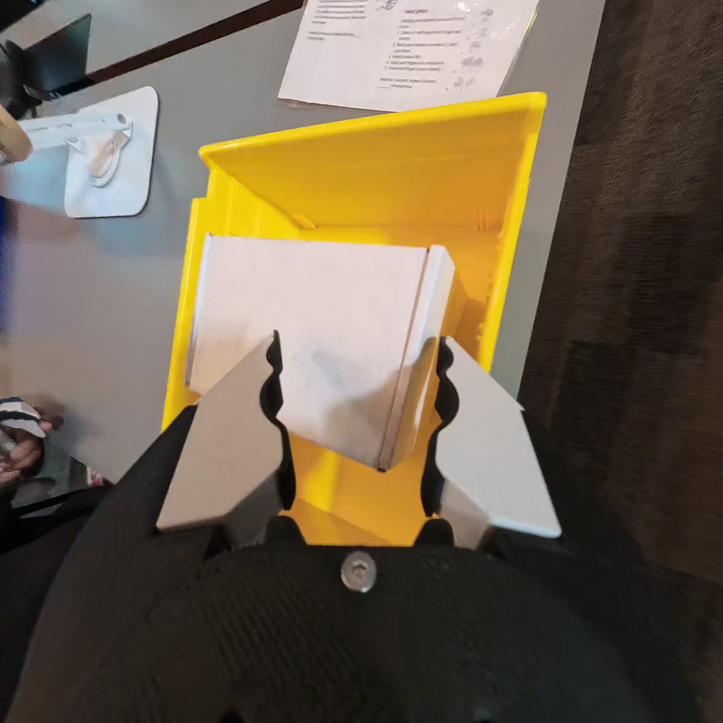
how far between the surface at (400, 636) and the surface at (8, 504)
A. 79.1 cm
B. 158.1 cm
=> A
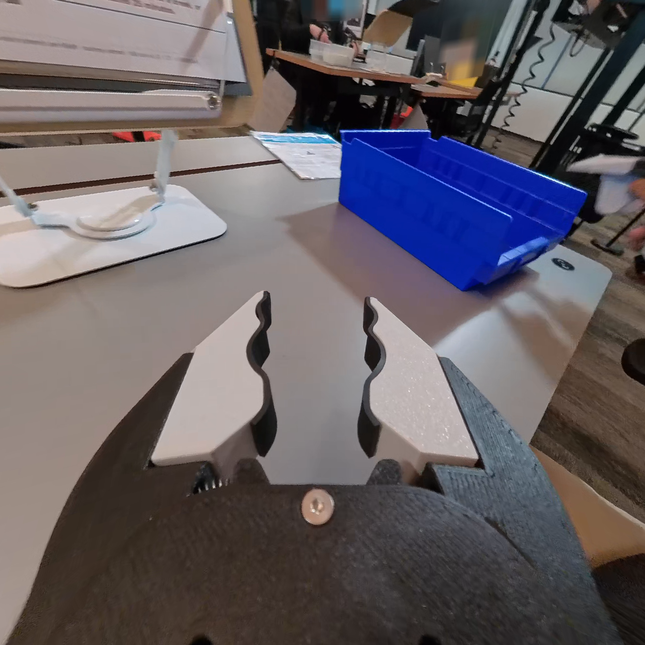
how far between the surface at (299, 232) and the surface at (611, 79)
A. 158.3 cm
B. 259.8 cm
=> A
